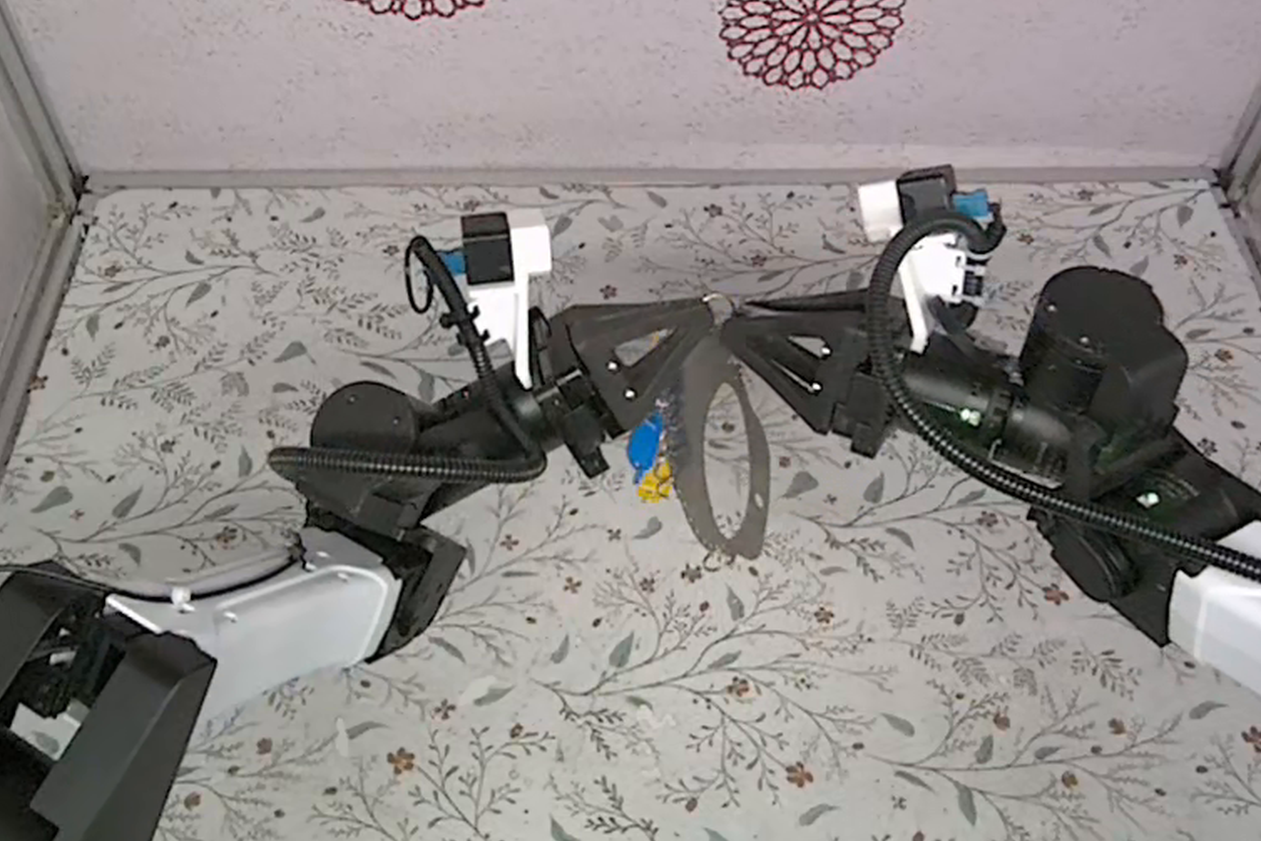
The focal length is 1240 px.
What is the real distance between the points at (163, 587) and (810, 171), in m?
0.882
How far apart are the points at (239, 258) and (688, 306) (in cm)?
62.2
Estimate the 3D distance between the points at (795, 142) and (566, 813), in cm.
69.7
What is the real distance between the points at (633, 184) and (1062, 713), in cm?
62.4
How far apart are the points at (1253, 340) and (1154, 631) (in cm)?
63.6
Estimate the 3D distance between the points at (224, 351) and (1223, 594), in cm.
83.8
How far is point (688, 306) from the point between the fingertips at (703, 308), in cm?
1.1
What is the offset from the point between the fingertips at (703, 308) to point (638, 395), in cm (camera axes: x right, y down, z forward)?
-3.7, 4.9, -0.3
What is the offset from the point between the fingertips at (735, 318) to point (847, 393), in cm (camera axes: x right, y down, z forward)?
5.3, 3.8, -5.7
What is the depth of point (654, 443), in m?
0.802
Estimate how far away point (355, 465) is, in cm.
62.2
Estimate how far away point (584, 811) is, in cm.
85.5
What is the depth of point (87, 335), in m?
1.116
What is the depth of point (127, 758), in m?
0.458
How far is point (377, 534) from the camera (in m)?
0.659
